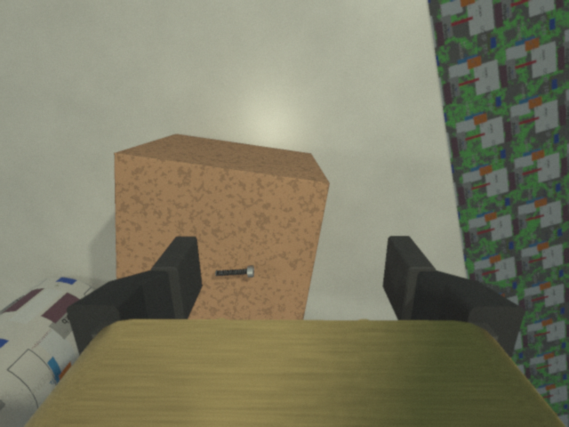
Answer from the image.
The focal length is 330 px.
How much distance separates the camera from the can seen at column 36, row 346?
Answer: 0.198 metres.
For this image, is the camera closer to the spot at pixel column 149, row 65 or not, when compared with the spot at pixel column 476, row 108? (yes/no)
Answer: Yes.
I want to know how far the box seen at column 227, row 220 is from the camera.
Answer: Its depth is about 0.151 metres.
